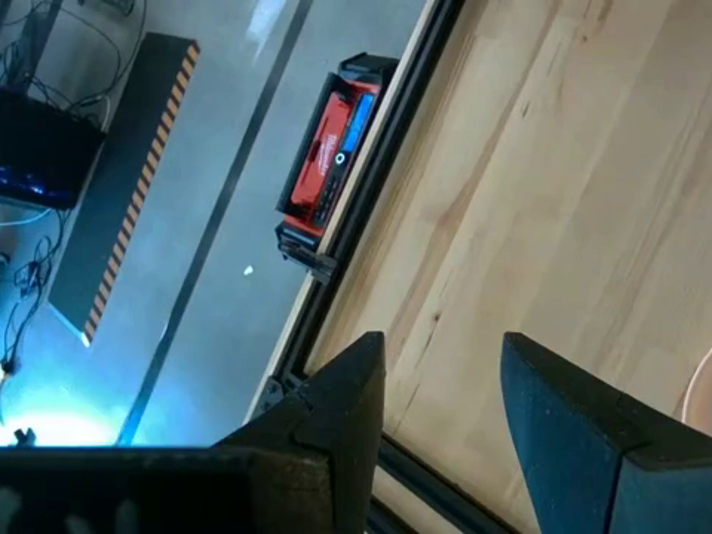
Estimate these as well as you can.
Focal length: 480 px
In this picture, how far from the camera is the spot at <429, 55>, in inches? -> approximately 18.2 in
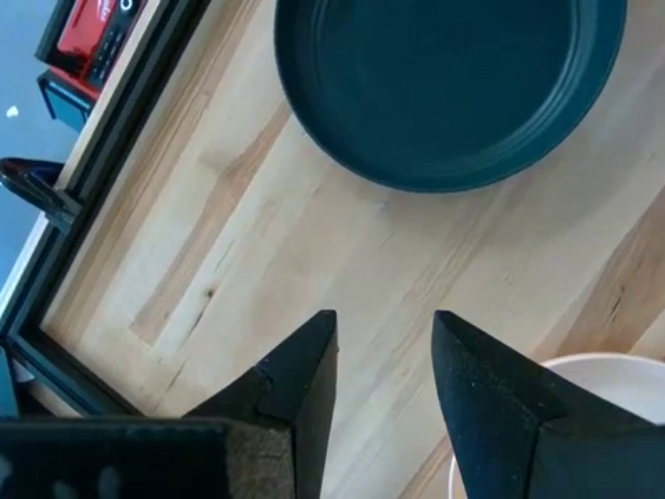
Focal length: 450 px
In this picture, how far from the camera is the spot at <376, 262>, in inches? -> approximately 12.0 in
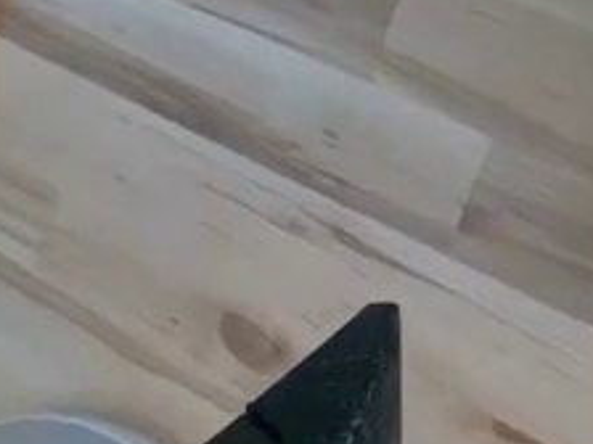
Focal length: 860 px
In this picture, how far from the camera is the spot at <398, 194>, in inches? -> approximately 11.8 in
